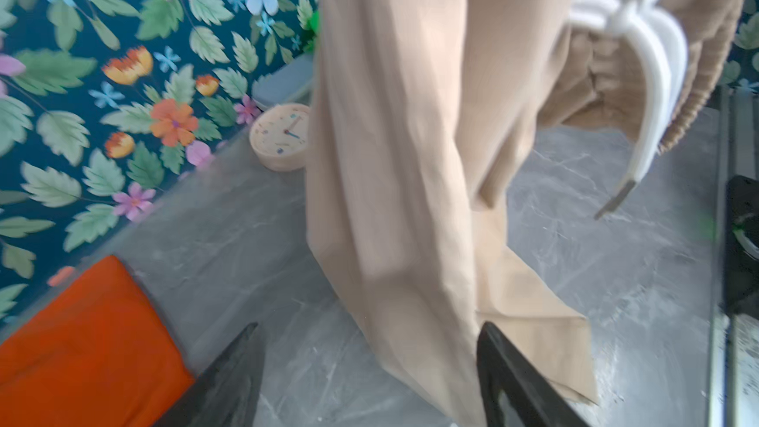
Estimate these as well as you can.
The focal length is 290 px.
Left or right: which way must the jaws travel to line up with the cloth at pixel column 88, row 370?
Left
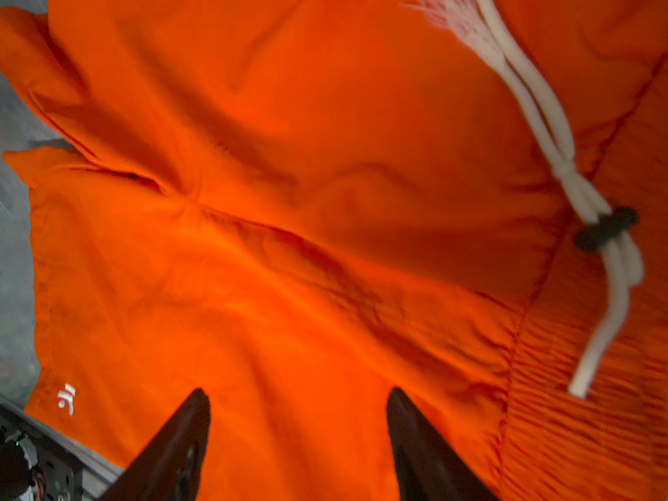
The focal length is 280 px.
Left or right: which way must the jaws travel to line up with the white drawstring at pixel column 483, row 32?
Right
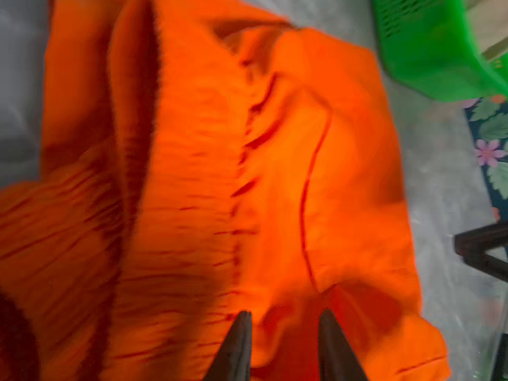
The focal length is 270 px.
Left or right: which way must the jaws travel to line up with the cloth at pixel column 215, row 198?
Left
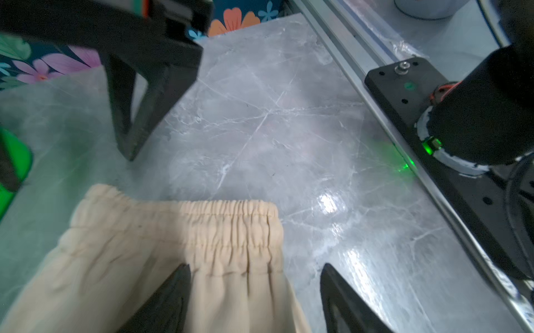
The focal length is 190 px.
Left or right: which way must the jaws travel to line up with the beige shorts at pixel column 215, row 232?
Left
